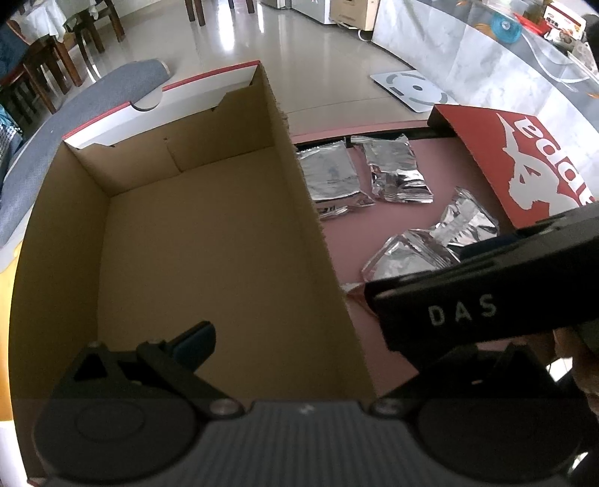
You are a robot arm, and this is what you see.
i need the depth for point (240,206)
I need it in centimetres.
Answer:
Close to 28 centimetres.
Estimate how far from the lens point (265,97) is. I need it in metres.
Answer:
It's 0.24 metres away.
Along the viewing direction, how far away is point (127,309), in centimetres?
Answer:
Estimated at 23 centimetres.
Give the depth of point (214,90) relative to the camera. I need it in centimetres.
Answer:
Maybe 22 centimetres.
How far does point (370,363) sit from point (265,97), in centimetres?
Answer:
That's roughly 26 centimetres.
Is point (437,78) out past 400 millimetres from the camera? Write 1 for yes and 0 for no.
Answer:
1
